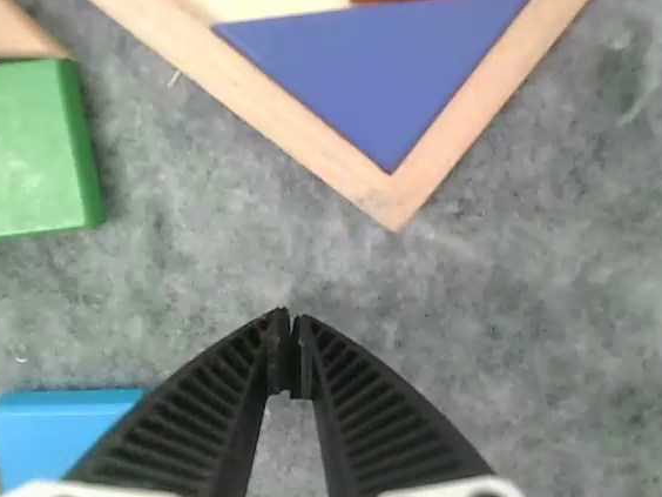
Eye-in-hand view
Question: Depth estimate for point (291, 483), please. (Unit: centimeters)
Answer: Approximately 14 cm.

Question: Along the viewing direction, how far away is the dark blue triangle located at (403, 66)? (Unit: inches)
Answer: Approximately 5 in.

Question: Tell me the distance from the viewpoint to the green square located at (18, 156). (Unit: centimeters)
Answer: Approximately 11 cm.

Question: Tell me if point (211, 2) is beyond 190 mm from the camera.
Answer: No.

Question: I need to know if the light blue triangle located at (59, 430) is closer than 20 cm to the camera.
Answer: Yes.

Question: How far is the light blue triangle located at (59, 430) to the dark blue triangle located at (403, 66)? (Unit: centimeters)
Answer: Approximately 12 cm.

